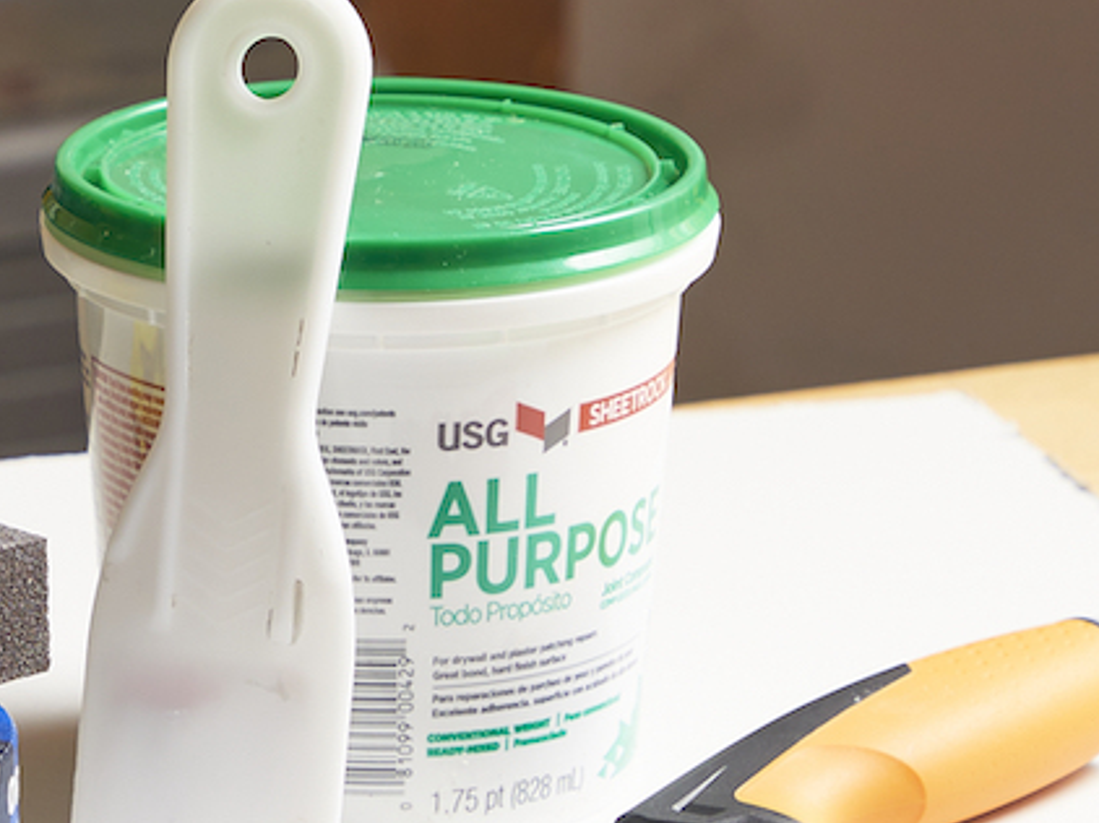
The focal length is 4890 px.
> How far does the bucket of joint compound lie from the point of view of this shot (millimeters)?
809
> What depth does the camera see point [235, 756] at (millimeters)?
813
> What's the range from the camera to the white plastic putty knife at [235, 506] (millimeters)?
800
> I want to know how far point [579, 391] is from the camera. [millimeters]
816
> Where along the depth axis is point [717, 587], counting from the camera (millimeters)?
966
